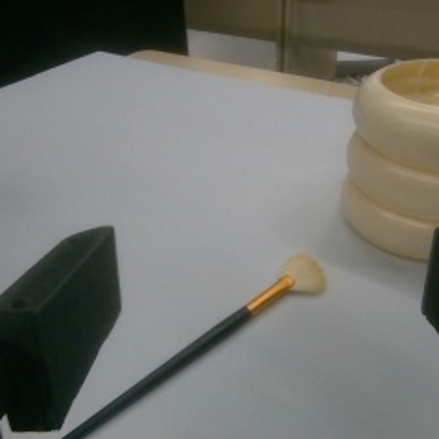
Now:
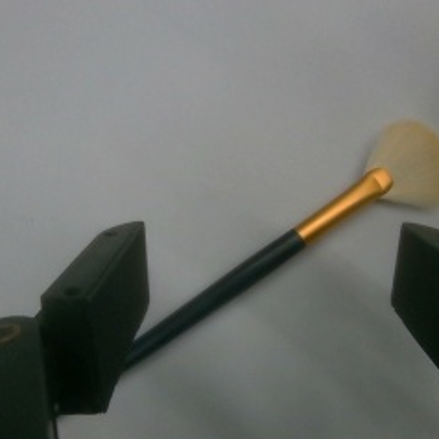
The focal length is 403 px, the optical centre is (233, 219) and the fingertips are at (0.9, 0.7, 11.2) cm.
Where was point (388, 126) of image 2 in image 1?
[290, 257]
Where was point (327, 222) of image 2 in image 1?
[263, 301]
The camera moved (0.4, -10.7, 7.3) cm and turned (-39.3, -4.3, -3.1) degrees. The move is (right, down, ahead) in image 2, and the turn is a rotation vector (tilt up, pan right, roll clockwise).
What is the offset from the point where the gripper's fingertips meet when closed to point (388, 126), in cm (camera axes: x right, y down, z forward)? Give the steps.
Match in image 1: (290, 257)
Lens distortion: small
Without the rotation = (290, 257) rotated by (39.3, 4.3, 3.1) degrees = (343, -49)
Parallax in y = -49 − 126 = -175 px
Pixels from centre = -49 − 219 = -268 px
Depth = (focal length × move down − pixels from centre × move ahead) / parallax = (403 × (-10.7) − (-268) × 7.3) / (-175) = (-4312.1 − (-1956.4)) / (-175) = -2355.7 / (-175) = 13.5 cm
Right of the camera = (x − centre x) × depth / focal length = (388 − 233) × 13.5 / 403 = 5.2 cm
Down from the camera = (y − centre y) × depth / focal length = (126 − 219) × 13.5 / 403 = -3.1 cm
From the fingertips = (right, down, depth) − fingertips = (5.2, -3.1, 13.5) − (0.9, 0.7, 11.2) = (4.3, -3.8, 2.3) cm
Between the fingers? no
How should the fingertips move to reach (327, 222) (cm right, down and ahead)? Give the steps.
Match in image 1: (263, 301)
Lens distortion: small
Without the rotation = (263, 301) rotated by (39.3, 4.3, 3.1) degrees = (303, 9)
Parallax in y = 9 − 222 = -213 px
Pixels from centre = 9 − 219 = -210 px
Depth = (focal length × move down − pixels from centre × move ahead) / parallax = (403 × (-10.7) − (-210) × 7.3) / (-213) = (-4312.1 − (-1533)) / (-213) = -2779.1 / (-213) = 13.0 cm
Right of the camera = (x − centre x) × depth / focal length = (327 − 233) × 13.0 / 403 = 3.0 cm
Down from the camera = (y − centre y) × depth / focal length = (222 − 219) × 13.0 / 403 = 0.1 cm
From the fingertips = (right, down, depth) − fingertips = (3.0, 0.1, 13.0) − (0.9, 0.7, 11.2) = (2.1, -0.6, 1.8) cm
Between the fingers? no
